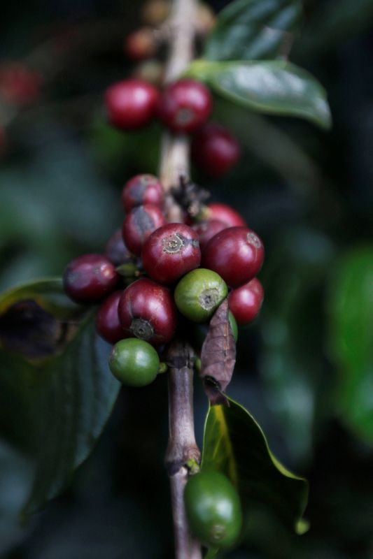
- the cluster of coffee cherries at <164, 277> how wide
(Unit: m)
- Maybe 0.041 m.
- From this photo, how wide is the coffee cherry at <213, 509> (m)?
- Probably around 0.011 m.
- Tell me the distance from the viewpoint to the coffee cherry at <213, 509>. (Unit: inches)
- The camera is 7.3 in from the coffee cherry at <213, 509>.
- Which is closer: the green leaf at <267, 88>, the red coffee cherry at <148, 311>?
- The red coffee cherry is nearer.
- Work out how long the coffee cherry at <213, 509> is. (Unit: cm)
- 1.6 cm, roughly.
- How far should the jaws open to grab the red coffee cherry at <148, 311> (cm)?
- It's about 1.3 cm across.
